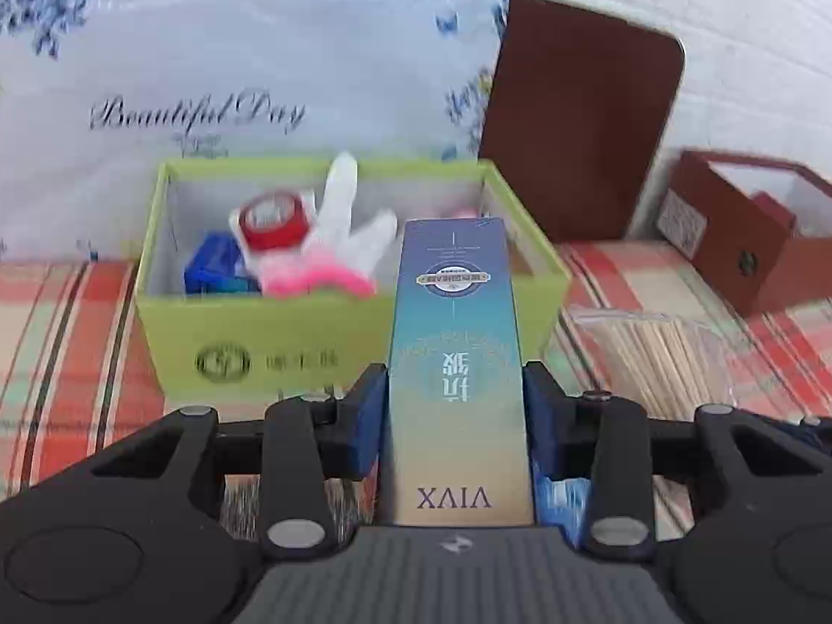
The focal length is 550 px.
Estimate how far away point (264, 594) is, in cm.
4.8
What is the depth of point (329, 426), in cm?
10.4
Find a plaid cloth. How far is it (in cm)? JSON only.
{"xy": [12, 372], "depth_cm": 28.4}
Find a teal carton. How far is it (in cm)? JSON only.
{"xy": [457, 462], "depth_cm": 11.8}
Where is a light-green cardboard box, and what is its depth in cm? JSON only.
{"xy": [241, 348], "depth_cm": 31.0}
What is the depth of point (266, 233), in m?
0.346
